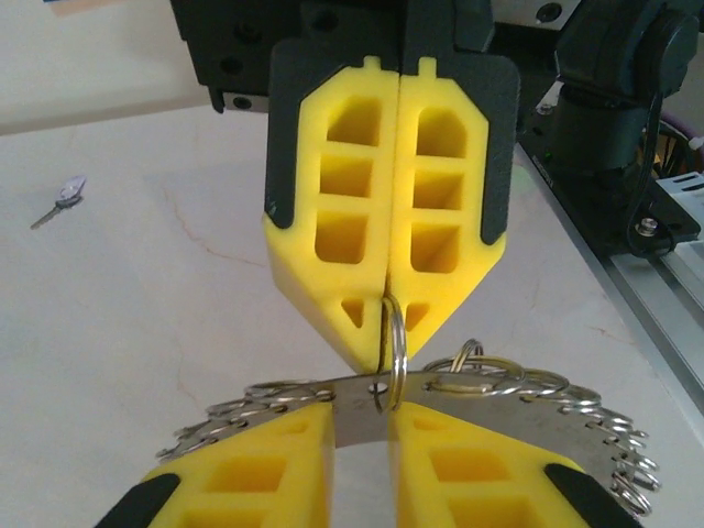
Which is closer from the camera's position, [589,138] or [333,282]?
[333,282]

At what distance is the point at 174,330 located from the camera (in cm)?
28.8

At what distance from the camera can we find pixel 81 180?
45.2 cm

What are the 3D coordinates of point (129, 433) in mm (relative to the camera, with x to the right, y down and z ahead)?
(-124, 95, 238)

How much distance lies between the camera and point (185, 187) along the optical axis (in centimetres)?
41.8

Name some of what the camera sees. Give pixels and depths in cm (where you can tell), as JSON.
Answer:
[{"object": "keyring", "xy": [508, 386]}, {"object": "small silvery key", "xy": [66, 197], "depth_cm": 43.1}]

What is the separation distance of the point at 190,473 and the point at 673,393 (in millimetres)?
245

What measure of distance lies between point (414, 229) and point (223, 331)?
222 millimetres

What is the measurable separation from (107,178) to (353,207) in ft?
1.488

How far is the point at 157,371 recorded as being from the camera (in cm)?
26.7

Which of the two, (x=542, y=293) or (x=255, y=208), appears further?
(x=255, y=208)

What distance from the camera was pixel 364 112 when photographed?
0.092 metres

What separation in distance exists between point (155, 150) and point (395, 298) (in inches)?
18.77

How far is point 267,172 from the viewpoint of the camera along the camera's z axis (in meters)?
0.087

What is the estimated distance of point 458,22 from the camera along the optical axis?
0.093 m

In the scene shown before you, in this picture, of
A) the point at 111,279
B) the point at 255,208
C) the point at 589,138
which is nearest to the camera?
the point at 589,138

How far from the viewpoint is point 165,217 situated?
38.6 centimetres

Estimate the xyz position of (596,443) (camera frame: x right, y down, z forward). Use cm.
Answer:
(5.9, 4.3, 10.3)
